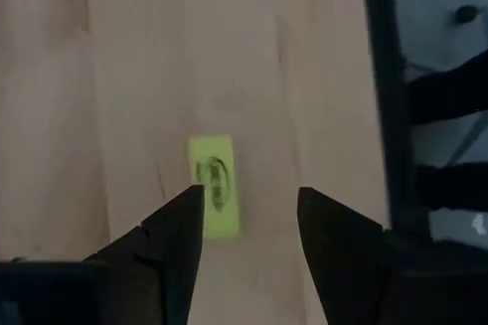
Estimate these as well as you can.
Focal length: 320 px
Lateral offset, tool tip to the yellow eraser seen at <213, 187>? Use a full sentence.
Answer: Compared with the fingertips, the yellow eraser seen at <213, 187> sits off to the side by 17 mm left.
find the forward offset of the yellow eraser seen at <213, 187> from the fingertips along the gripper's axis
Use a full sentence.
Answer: Projected onto the approach axis, the distance from the fingertips to the yellow eraser seen at <213, 187> comes to 47 mm.
